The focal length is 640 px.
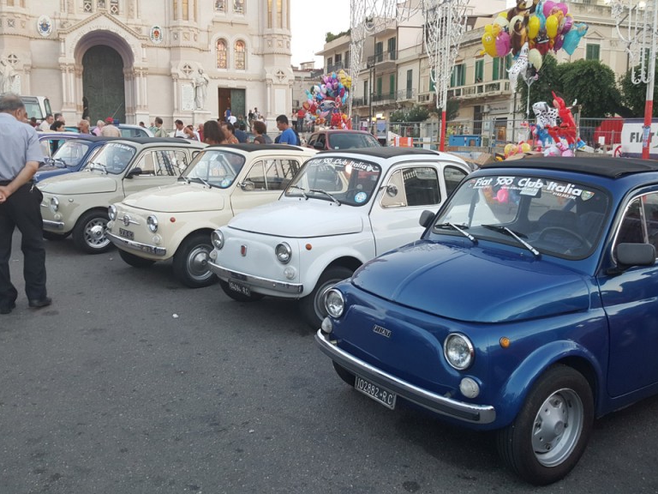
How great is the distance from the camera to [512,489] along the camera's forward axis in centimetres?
341

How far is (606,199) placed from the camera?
3913 mm

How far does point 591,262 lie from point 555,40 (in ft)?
48.9

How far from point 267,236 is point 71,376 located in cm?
206

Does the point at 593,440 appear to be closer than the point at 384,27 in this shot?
Yes

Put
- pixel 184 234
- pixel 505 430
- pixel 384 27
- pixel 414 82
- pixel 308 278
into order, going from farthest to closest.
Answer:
pixel 414 82, pixel 384 27, pixel 184 234, pixel 308 278, pixel 505 430

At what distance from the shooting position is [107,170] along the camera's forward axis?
32.1 feet

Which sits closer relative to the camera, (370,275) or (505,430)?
(505,430)

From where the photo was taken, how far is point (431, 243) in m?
4.41

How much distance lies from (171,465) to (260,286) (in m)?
2.47

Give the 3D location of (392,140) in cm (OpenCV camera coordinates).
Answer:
(262, -438, 2651)

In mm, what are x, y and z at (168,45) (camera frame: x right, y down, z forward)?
(-9652, -12066, 38692)

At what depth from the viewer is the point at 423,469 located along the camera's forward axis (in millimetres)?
3585

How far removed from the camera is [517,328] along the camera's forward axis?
329cm

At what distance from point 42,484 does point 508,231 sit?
306 centimetres

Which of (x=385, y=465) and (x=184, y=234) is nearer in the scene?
(x=385, y=465)

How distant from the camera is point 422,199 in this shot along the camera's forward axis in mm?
6749

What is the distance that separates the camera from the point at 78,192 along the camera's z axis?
917 cm

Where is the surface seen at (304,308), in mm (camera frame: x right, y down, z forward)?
(-227, 568, 5976)

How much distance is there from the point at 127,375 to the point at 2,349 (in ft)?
4.41

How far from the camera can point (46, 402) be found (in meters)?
4.42

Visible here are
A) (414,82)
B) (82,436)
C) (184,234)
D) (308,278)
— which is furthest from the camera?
(414,82)

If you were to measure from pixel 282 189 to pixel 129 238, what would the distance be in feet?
6.53
